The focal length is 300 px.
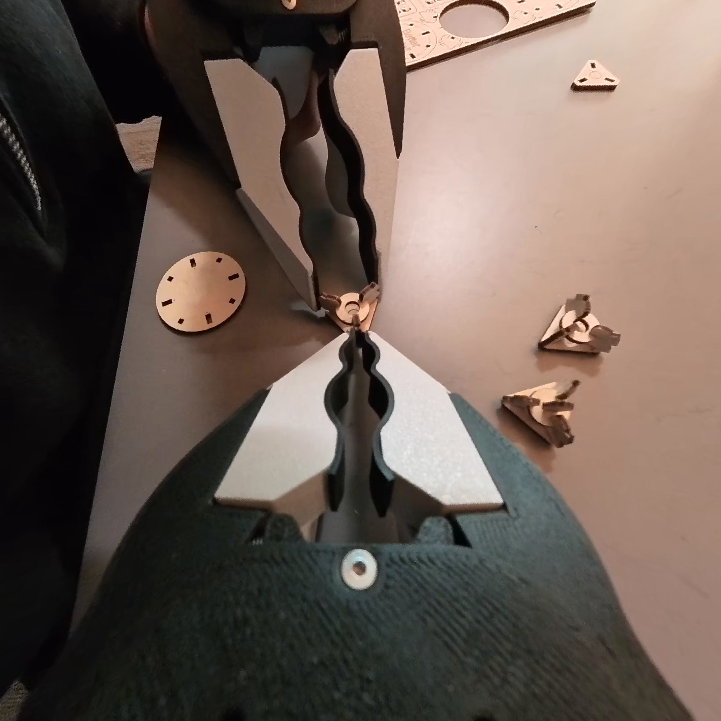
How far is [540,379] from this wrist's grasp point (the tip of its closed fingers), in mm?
93

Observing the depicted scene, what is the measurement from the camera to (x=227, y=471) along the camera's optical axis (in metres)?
0.070

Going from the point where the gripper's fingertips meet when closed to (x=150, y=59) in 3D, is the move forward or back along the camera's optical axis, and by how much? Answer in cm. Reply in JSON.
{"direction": "forward", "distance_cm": 4.5}

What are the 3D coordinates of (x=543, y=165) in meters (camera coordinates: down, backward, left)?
(-0.125, -0.193, -0.117)

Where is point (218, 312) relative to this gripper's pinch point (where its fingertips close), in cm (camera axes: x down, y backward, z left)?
(-1.3, -1.9, 8.1)

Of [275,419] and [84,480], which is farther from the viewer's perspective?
[84,480]

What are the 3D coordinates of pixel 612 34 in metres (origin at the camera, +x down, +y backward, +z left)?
(-0.244, -0.227, -0.189)

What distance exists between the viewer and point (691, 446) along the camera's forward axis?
0.138m

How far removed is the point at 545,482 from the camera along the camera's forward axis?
0.225 feet

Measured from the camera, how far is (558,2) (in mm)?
235

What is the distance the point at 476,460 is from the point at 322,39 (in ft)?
0.544

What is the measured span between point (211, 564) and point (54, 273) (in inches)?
6.44

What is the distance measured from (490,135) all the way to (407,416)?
0.716ft

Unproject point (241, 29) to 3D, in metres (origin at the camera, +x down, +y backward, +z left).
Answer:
(-0.123, -0.112, 0.044)

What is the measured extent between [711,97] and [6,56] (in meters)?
0.386

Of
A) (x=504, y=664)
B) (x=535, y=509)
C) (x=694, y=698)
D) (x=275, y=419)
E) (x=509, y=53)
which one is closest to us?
(x=504, y=664)

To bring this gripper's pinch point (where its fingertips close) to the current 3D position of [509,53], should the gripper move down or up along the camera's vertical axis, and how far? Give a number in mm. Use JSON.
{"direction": "up", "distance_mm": 216}

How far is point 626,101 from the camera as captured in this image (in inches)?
8.09

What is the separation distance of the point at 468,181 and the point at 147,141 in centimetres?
24.7

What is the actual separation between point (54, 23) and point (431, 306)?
22.6cm

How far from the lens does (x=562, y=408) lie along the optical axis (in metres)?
0.126

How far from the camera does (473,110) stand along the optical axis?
21.2 centimetres

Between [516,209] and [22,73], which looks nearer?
[22,73]

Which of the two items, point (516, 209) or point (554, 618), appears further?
point (516, 209)

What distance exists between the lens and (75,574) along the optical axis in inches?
5.48

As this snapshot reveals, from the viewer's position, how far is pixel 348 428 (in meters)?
0.150

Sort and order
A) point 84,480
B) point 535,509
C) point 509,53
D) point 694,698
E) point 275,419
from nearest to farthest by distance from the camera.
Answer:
point 535,509, point 275,419, point 694,698, point 84,480, point 509,53
